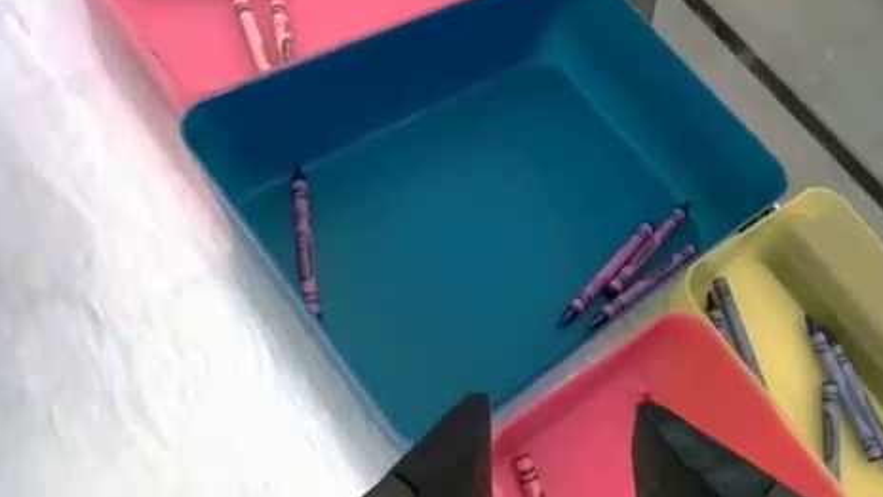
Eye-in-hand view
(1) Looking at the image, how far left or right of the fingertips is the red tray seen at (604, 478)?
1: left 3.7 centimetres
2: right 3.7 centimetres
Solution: 2
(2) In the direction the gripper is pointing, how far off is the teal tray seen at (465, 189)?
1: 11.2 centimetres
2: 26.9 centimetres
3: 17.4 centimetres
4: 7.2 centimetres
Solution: 2
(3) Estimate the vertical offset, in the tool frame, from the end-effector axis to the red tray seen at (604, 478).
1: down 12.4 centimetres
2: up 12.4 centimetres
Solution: 1
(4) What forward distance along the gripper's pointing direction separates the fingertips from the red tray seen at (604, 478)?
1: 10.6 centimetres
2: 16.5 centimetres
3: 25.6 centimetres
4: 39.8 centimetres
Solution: 2
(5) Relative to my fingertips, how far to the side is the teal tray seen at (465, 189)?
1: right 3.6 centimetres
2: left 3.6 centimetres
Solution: 2
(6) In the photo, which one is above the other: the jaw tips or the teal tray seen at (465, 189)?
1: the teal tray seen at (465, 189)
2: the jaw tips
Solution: 1
